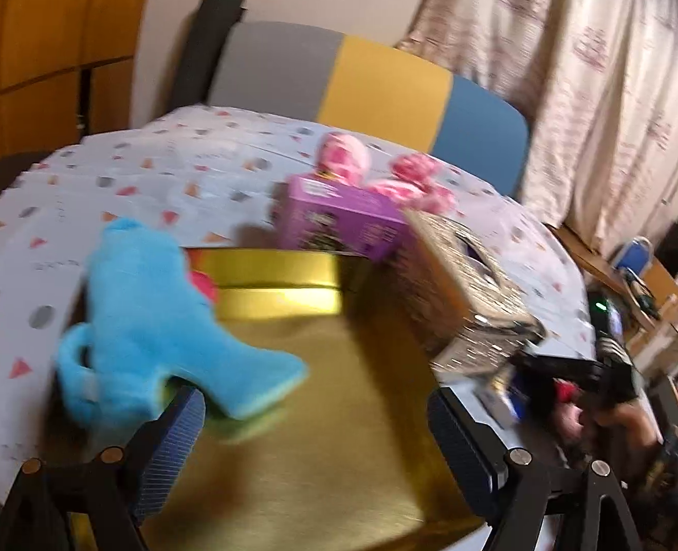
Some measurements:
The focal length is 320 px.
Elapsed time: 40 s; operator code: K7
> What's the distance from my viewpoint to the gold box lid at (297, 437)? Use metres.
about 0.213 meters
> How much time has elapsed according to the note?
The elapsed time is 40 s.
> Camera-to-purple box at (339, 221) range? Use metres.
about 0.298 meters
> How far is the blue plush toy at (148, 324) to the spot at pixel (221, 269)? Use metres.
about 0.127 meters
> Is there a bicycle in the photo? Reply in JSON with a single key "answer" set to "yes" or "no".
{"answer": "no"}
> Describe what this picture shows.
A gripper reaches over a bed with a patterned sheet, where a blue plush toy lies in a shiny gold box near a purple box, an ornate metallic box and some pink plush toys.
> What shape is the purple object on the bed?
It is a rectangular box.
